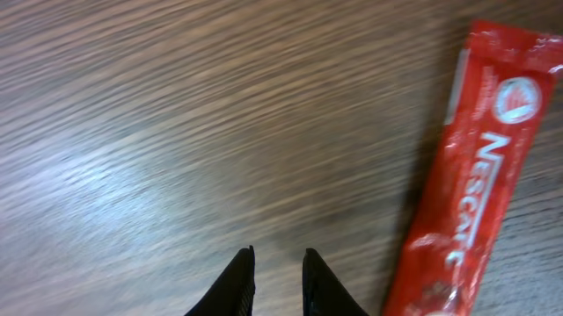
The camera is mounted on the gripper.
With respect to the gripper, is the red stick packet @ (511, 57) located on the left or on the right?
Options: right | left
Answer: right
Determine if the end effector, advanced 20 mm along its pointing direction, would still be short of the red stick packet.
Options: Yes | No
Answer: Yes
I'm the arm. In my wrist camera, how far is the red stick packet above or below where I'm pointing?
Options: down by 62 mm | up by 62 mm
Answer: up by 62 mm
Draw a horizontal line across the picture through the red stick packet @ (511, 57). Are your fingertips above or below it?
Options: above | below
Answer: below
